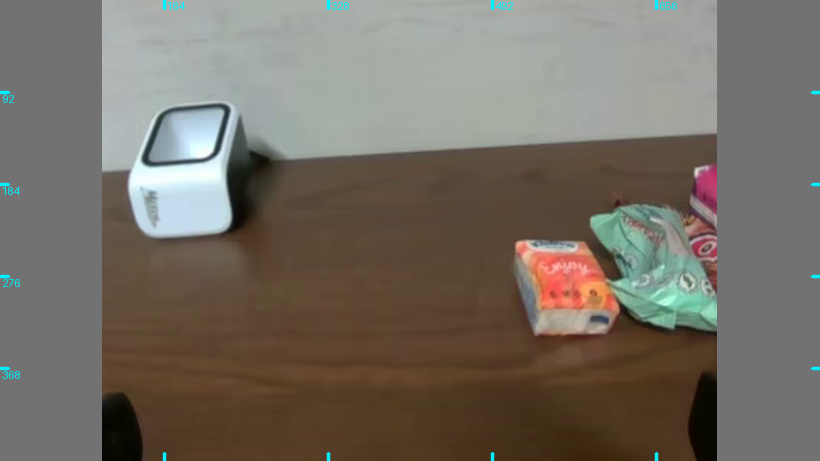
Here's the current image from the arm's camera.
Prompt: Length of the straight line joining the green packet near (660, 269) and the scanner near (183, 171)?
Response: 37.6 centimetres

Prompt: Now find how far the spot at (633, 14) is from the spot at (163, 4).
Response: 46.5 centimetres

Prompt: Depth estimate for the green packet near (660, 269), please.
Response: 34.9 centimetres

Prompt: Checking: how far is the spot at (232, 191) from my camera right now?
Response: 49.2 centimetres

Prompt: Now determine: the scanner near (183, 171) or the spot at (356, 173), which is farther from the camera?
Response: the spot at (356, 173)

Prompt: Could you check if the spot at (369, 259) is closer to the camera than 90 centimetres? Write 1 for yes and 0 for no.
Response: 1

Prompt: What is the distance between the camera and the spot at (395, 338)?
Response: 36.1 centimetres

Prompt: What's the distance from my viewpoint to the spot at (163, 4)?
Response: 54.1 centimetres

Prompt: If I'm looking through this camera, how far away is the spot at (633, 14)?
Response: 54.0 centimetres

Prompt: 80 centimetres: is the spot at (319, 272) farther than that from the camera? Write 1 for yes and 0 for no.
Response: 0

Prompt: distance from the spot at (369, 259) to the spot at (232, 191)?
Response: 14.8 centimetres

